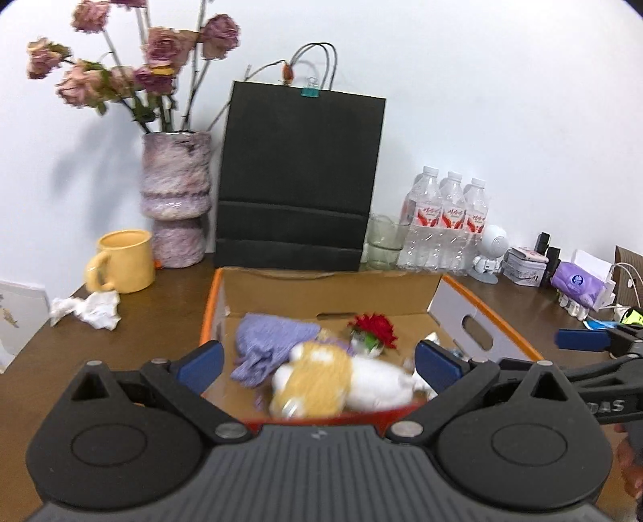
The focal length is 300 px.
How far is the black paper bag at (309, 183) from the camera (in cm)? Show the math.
Actual span ≈ 25.1 cm
Edge pixels: (219, 173), (373, 191)
Span in the image = √((373 − 219)² + (191 − 173)²) = 155 px
Depth = focal length × actual span ÷ span in the image = 300 × 25.1 ÷ 155 = 48.6 cm
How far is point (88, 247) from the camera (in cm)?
56.5
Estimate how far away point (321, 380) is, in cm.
21.6
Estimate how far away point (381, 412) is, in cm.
18.7
